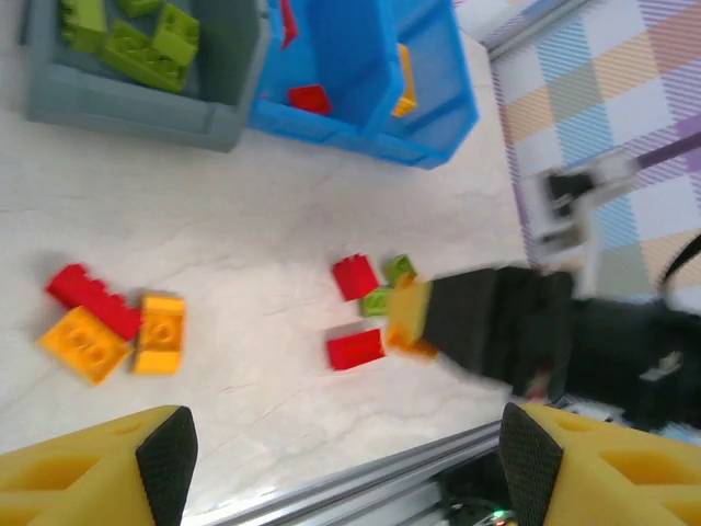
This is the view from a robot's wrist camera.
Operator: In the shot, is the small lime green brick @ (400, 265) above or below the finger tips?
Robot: above
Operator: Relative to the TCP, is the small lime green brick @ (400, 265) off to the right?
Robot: yes
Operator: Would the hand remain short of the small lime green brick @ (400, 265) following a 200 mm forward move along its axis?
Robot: yes
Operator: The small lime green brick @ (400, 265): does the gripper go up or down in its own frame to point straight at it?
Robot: down
